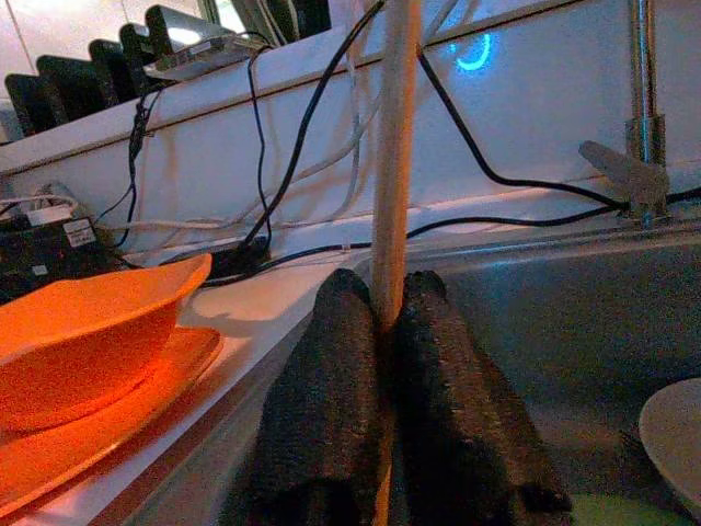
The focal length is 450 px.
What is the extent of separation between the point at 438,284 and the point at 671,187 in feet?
1.366

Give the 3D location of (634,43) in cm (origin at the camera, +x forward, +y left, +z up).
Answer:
(33.5, -22.1, 16.5)

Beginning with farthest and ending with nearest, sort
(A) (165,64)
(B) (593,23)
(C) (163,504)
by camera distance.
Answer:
(A) (165,64)
(B) (593,23)
(C) (163,504)

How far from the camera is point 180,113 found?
1.752ft

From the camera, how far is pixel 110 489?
0.195 m

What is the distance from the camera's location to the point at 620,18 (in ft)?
1.204

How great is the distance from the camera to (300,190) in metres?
0.521

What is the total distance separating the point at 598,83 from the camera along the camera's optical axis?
38.5 centimetres

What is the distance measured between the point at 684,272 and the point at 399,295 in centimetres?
35.0

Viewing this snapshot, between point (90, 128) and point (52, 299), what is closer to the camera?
point (52, 299)

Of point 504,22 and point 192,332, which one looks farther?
point 504,22

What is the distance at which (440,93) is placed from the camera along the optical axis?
37.1cm

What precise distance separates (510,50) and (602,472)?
37.1cm

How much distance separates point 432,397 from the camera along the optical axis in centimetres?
6.1

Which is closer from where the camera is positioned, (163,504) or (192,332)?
(163,504)

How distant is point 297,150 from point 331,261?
0.127 metres

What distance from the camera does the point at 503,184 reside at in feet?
1.450

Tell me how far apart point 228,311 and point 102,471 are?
0.676ft

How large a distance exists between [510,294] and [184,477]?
0.289 meters

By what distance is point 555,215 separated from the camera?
0.421 meters

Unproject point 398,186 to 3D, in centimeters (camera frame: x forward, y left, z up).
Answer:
(7.7, -0.9, 1.2)

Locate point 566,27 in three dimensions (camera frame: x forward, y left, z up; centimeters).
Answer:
(38.1, -19.2, 20.2)

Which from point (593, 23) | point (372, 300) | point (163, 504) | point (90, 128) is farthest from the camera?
point (90, 128)
